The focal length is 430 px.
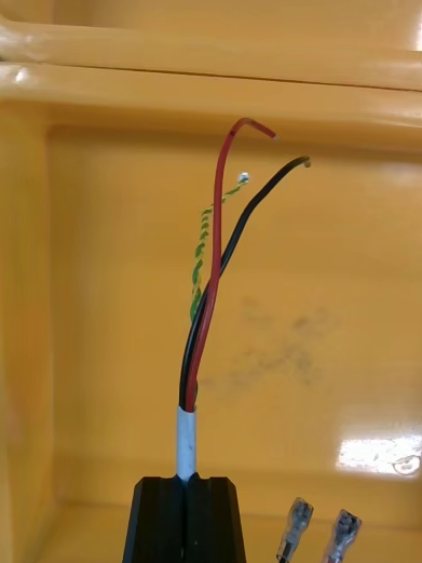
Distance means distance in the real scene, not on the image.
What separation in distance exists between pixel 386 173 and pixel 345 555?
258mm

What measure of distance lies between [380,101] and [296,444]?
226mm

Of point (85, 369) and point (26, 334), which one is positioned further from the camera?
point (85, 369)

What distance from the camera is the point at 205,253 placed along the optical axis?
0.864 ft

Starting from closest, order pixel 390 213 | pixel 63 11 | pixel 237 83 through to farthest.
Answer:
pixel 237 83 < pixel 63 11 < pixel 390 213

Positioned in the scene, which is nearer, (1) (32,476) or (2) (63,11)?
(2) (63,11)

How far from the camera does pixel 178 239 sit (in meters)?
0.261

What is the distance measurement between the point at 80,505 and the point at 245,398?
0.486 ft

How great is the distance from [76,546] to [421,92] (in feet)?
1.073

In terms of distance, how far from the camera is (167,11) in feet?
0.747

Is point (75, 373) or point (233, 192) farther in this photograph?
point (75, 373)

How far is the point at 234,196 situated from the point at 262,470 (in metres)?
0.195

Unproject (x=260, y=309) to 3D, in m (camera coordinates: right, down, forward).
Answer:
(0.031, 0.018, 0.275)

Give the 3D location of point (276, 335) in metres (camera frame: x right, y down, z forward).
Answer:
(0.043, 0.035, 0.280)

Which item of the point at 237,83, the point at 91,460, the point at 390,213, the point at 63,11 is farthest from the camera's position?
the point at 91,460

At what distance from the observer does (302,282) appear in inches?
10.69

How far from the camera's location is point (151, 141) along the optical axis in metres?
0.245

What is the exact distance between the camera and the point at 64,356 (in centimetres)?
27.8

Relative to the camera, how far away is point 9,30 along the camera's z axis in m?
0.169

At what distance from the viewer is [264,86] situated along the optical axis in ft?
0.594

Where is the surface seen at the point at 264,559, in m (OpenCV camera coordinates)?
(0.037, 0.193, 0.295)

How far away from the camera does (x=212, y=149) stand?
0.813 feet

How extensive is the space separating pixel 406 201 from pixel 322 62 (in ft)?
0.382
